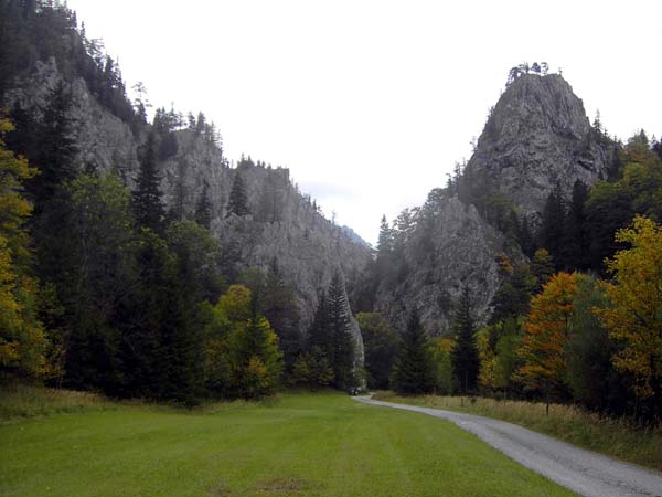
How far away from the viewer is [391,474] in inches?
564

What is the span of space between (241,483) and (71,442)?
9790 mm

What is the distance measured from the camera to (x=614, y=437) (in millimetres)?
22062

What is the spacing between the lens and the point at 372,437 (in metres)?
23.3

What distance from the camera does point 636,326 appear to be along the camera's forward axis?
2267 cm

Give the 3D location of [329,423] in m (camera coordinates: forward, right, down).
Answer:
(31.17, -0.11, 11.28)

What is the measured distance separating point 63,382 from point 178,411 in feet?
29.3

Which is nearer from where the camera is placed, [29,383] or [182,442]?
[182,442]

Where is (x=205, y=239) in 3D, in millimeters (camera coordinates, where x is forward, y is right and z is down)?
(71375, -18501, -1386)

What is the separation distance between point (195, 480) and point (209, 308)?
4412 centimetres

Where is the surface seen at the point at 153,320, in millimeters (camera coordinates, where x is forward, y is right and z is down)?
(41875, -15349, 6264)

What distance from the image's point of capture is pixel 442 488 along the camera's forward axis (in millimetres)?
12539

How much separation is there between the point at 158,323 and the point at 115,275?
927 centimetres

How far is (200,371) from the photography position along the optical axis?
42.3m

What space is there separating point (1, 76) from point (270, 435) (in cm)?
6782

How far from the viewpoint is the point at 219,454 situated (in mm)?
17359

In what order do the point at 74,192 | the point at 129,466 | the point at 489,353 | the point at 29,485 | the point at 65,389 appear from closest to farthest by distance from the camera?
the point at 29,485 → the point at 129,466 → the point at 65,389 → the point at 74,192 → the point at 489,353

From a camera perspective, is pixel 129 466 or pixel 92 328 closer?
pixel 129 466

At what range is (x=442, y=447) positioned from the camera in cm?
1977

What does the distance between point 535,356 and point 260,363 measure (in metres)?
28.6

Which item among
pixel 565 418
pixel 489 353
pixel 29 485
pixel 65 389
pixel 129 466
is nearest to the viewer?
pixel 29 485

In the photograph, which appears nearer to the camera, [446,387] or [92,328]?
[92,328]

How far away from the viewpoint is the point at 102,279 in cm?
4709
